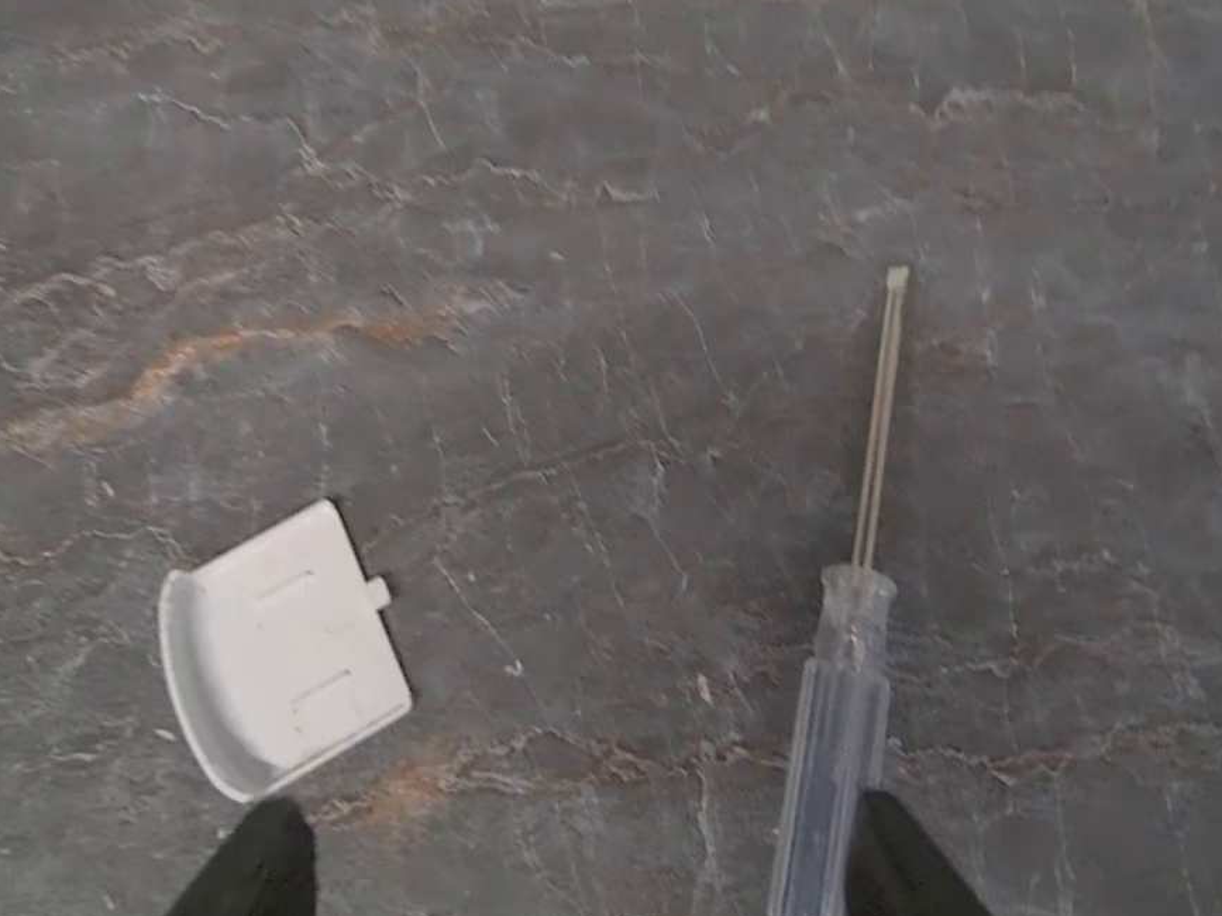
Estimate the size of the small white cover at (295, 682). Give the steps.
Real size ≈ 4.9 cm
Edge pixels: (231, 550), (331, 757)
Size in pixels = sqrt((331 - 231)^2 + (757 - 550)^2) = 230 px
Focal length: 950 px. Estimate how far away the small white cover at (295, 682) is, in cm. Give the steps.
Distance = focal length * real size / size in pixels = 950 * 4.9 / 230 = 20.2 cm
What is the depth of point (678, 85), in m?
0.262
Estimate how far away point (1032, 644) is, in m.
0.202
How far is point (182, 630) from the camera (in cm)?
21.0
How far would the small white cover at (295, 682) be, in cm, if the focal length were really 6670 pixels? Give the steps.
Distance = focal length * real size / size in pixels = 6670 * 4.9 / 230 = 142.1 cm
